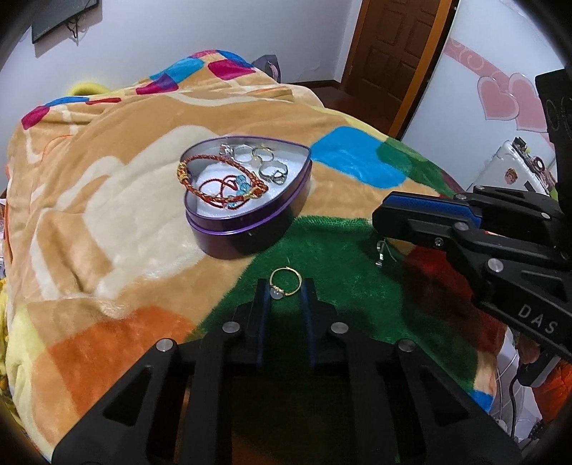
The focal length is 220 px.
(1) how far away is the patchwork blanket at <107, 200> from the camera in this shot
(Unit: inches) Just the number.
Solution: 5.9
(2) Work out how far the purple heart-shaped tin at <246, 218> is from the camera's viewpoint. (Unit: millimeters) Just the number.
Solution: 115
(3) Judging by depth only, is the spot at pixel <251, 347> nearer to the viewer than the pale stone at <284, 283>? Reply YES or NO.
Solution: YES
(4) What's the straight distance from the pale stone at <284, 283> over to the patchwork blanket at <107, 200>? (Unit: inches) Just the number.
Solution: 6.8
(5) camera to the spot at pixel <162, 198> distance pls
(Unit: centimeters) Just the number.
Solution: 16.1
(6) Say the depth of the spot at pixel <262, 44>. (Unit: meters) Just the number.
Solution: 1.109
